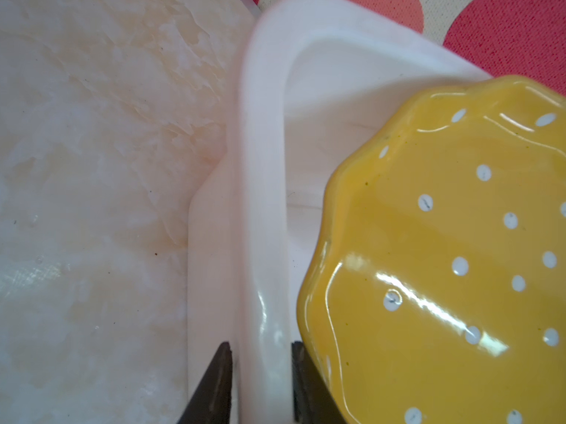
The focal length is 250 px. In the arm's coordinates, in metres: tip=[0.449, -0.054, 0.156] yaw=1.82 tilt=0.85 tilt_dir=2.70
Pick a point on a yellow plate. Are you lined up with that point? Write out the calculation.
Yellow plate: pixel (458, 302)
Spot straight below the gripper: (163, 297)
Gap right in the picture ≈ 0.102 m
Gap up in the picture ≈ 0.010 m (measured in the arm's xy plane; from this camera angle, the point appears below the landing spot)
Picture right, in the arm's axes = (cos(yaw), sin(yaw)) = (cos(1.82), sin(1.82)) = (-0.247, 0.969)
Picture up, in the arm's axes = (-sin(yaw), cos(yaw)) = (-0.969, -0.247)
Move = gap right · picture right + gap up · picture up = 0.102 · (-0.247, 0.969) + 0.010 · (-0.969, -0.247) = (-0.035, 0.096) m
New position = tip + move = (0.449, -0.054) + (-0.035, 0.096) = (0.414, 0.042) m
Distance to move = √((-0.035)² + 0.096²) = 0.102 m
Lined up (within 0.02 m)? 0.102 ≥ 0.02, so no
